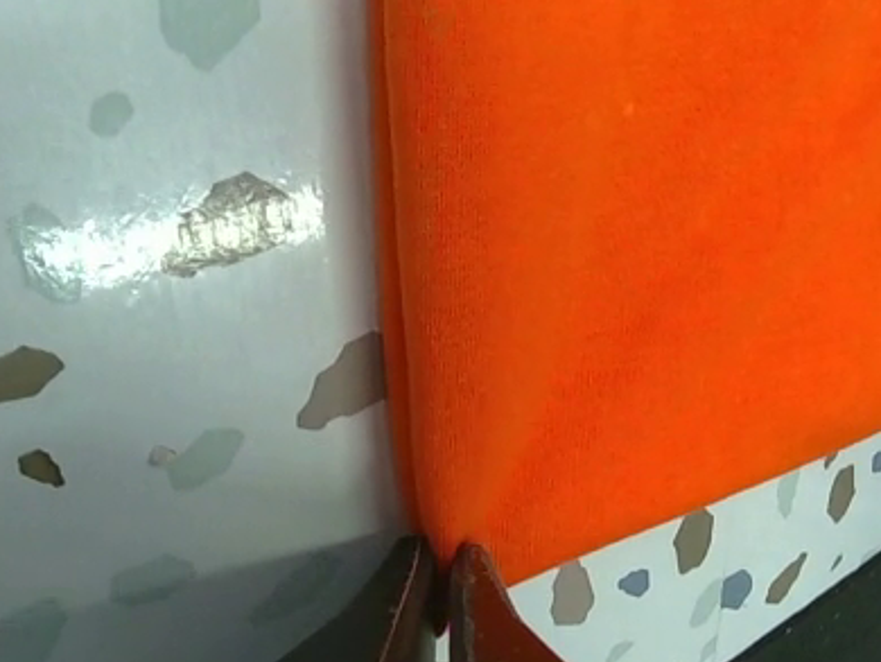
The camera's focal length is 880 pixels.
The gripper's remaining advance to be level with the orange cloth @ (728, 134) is 6 cm.
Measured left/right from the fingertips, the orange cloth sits 5 cm right.
